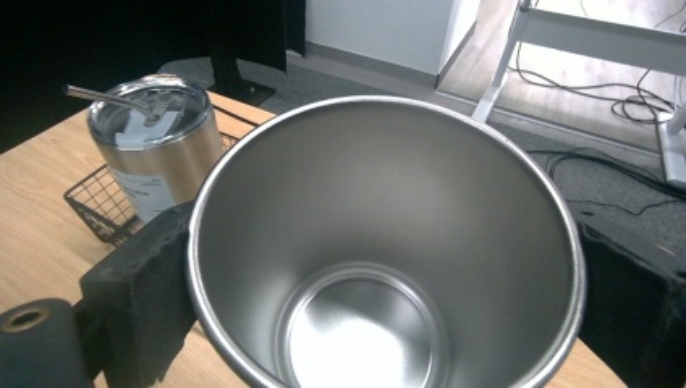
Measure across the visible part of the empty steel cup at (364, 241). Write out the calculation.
True size ≈ 8.1 cm
Endpoints: (190, 241), (578, 241)
Size in the image = 578 - 190 = 388 px
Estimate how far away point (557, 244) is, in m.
0.08
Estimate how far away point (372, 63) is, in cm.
187.7
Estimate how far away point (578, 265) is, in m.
0.07
